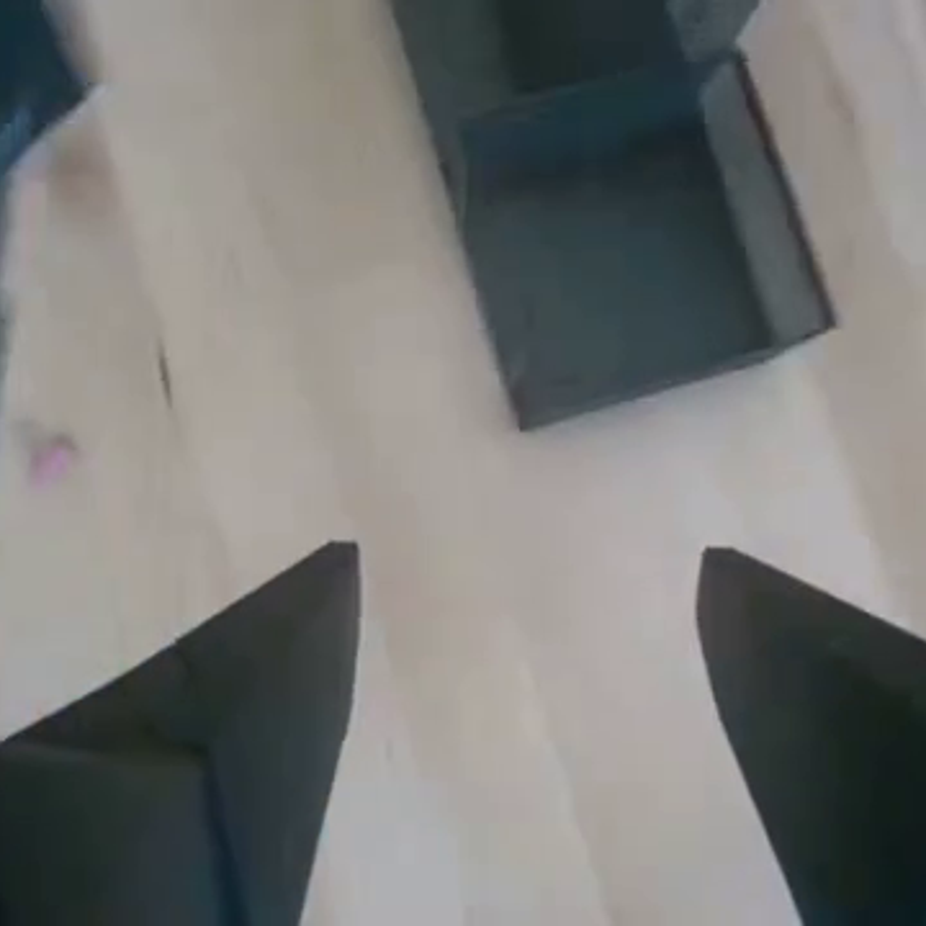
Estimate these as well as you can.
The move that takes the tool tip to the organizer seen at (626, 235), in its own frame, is 5.5 centimetres right, 2.4 centimetres up and 23.6 centimetres forward.
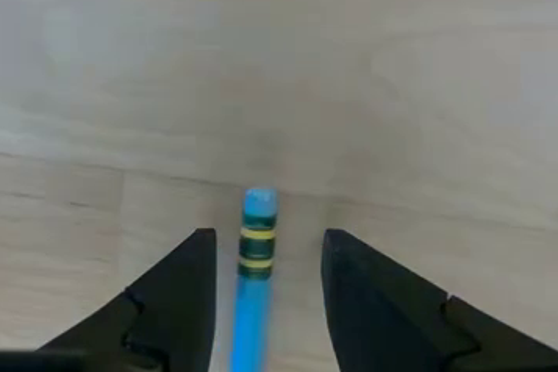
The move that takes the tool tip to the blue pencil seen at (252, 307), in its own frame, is 0.4 centimetres left, 1.5 centimetres down and 0.1 centimetres forward.
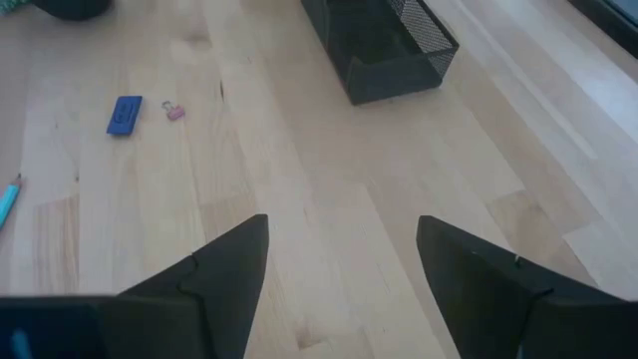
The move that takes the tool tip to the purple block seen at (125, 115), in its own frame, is 19.6 centimetres left, 0.4 centimetres up and 21.3 centimetres forward.
